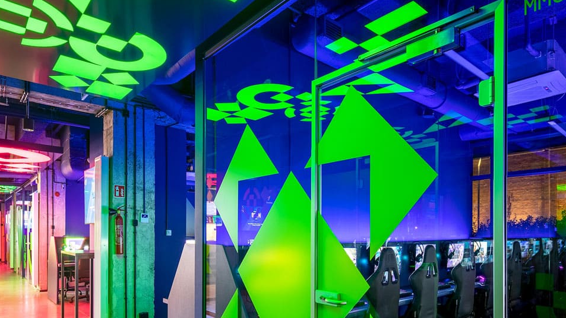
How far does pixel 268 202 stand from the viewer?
2.96 metres

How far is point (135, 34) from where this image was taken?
123 inches

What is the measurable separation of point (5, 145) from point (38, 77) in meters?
3.68

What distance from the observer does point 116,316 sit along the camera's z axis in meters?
5.18

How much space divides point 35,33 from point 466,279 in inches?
187

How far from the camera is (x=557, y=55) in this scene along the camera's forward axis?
316 cm

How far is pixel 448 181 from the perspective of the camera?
7.73 ft

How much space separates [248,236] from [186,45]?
1.61 meters

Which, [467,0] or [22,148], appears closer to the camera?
[467,0]

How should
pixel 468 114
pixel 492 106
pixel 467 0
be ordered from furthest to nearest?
pixel 467 0
pixel 468 114
pixel 492 106

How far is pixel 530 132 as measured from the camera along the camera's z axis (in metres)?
3.09

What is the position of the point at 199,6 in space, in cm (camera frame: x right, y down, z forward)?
(-57, -99, 274)

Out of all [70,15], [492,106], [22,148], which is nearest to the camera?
[492,106]

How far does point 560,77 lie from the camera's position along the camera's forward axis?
314cm

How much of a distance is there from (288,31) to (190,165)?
26.4 feet

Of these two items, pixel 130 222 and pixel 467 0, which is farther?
pixel 130 222

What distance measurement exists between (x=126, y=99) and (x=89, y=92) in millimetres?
781

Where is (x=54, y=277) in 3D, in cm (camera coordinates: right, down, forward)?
(-489, 257, 821)

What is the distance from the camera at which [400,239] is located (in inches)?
109

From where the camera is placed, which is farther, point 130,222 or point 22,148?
point 22,148

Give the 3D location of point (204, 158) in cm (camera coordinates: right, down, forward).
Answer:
(-68, 1, 337)

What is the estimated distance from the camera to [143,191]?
5.64 m

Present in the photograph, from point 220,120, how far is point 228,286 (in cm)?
139
